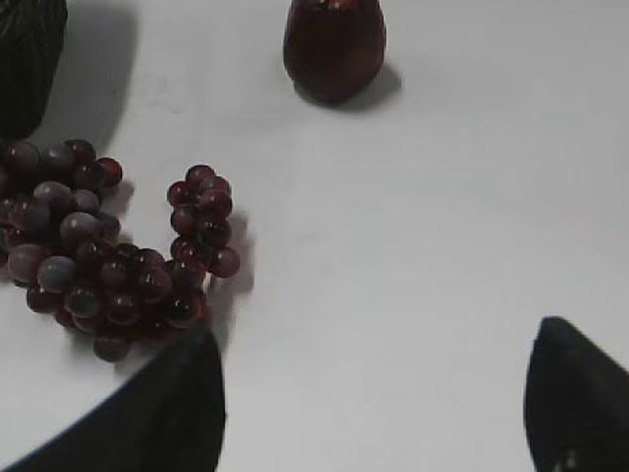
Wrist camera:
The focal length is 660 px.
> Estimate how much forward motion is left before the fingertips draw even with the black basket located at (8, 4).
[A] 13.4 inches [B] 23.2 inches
[A] 13.4 inches
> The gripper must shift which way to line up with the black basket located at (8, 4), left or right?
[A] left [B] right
[A] left
